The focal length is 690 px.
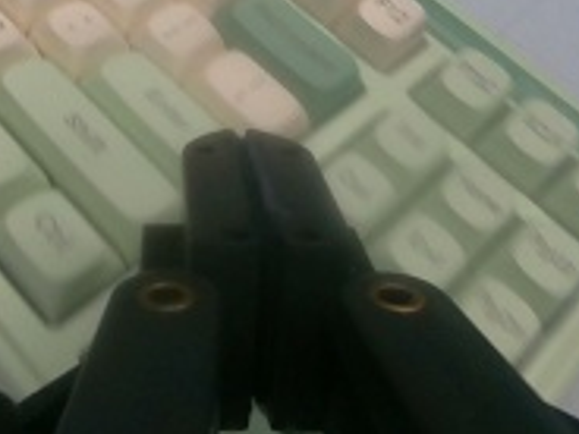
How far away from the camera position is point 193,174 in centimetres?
9.4

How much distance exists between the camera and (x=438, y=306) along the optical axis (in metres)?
0.075

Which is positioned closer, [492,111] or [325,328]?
[325,328]

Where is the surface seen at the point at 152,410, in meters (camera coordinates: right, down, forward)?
(-0.012, 0.016, 0.058)

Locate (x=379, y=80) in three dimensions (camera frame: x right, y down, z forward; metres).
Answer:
(0.022, -0.034, 0.174)

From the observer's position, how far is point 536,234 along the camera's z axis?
0.506 ft

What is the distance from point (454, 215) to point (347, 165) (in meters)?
0.025

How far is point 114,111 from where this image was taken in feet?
0.470

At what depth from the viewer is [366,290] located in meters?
0.076

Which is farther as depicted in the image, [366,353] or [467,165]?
[467,165]

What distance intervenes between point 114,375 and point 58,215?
0.235 feet

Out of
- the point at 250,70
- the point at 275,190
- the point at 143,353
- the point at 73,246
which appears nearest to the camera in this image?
the point at 143,353

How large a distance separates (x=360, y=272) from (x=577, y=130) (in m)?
0.120

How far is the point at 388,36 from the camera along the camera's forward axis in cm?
17.1

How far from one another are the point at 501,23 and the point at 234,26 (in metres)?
0.131

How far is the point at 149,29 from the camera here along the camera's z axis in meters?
0.156

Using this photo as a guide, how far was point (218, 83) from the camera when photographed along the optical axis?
15.3 cm

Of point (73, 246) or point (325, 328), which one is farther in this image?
point (73, 246)

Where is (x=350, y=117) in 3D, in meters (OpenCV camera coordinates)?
(0.014, -0.024, 0.165)

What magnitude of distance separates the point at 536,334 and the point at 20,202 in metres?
0.105

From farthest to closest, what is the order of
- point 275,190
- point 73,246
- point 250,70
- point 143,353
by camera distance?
point 250,70 > point 73,246 > point 275,190 > point 143,353

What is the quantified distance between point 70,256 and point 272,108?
0.057 m

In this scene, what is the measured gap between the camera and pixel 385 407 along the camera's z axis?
2.54 inches
